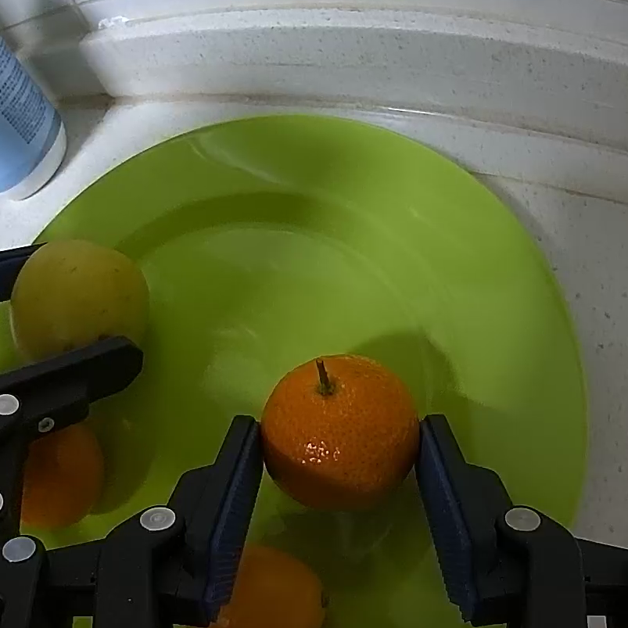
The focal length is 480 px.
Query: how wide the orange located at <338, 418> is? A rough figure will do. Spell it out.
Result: Four centimetres.
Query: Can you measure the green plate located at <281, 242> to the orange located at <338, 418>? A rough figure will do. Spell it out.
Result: Eight centimetres.
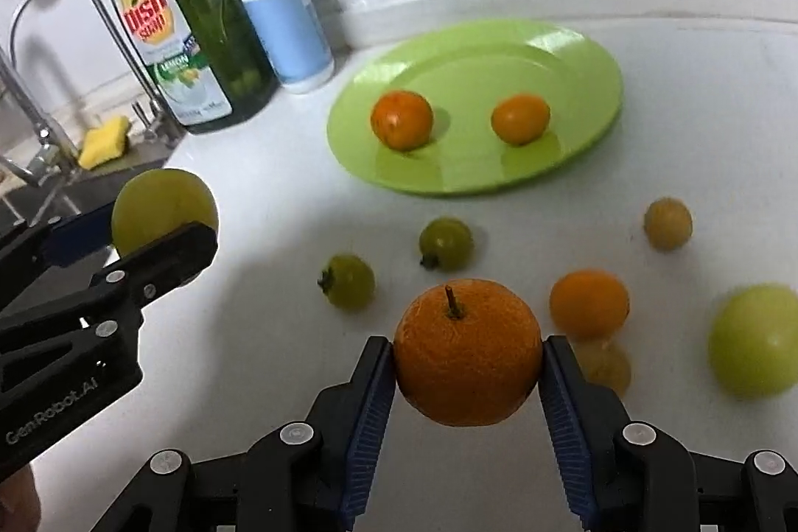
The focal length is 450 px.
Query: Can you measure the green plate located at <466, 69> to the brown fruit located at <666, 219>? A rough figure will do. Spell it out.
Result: Twenty-three centimetres.
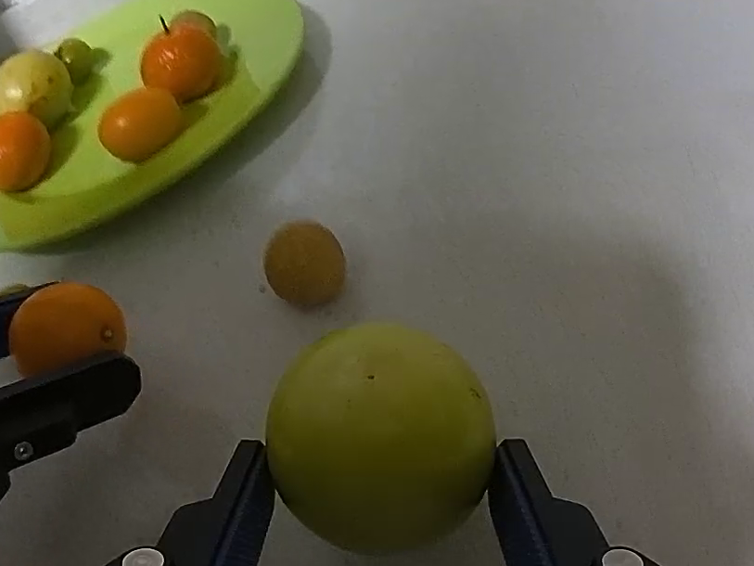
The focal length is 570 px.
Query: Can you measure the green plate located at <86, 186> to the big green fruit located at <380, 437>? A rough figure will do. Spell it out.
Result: Twenty-one centimetres.
